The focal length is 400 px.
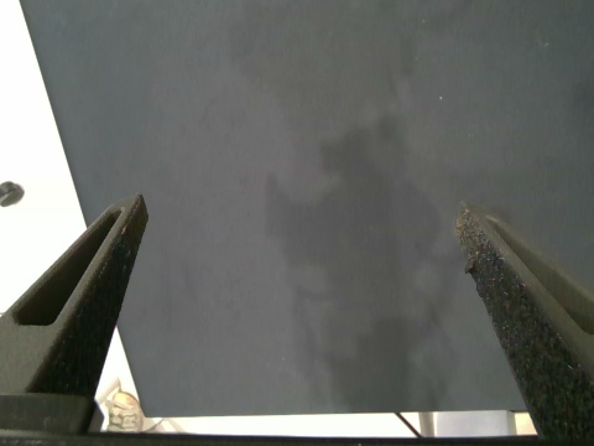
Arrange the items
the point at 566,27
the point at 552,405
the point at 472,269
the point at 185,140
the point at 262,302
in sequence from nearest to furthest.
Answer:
the point at 552,405 → the point at 472,269 → the point at 566,27 → the point at 185,140 → the point at 262,302

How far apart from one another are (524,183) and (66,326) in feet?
1.01

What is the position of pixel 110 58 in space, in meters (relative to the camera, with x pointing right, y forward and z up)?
(-0.154, 0.319, 0.136)

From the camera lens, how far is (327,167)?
0.32 metres

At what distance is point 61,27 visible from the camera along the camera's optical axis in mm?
319

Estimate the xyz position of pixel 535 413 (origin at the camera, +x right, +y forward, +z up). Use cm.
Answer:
(5.1, 9.0, -4.1)

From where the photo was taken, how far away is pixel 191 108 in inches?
12.56

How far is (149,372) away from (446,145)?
0.34 m

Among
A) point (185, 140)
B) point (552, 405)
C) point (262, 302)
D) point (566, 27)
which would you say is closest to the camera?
point (552, 405)

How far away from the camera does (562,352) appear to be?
0.265ft

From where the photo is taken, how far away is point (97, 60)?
0.32m

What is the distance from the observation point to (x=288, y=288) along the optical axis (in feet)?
1.13

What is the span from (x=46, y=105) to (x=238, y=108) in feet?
0.59

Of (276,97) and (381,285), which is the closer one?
(276,97)

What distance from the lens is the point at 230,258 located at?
13.64 inches

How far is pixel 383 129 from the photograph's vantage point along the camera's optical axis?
30.2 centimetres

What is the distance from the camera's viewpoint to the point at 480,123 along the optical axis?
291mm

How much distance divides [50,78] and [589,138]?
0.42 meters

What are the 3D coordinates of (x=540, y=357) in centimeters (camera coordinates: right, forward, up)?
(5.1, 8.8, -2.8)

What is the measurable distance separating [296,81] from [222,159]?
8.5 cm

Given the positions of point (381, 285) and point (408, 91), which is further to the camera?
point (381, 285)

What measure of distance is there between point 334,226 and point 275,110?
102mm

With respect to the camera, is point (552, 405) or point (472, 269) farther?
point (472, 269)
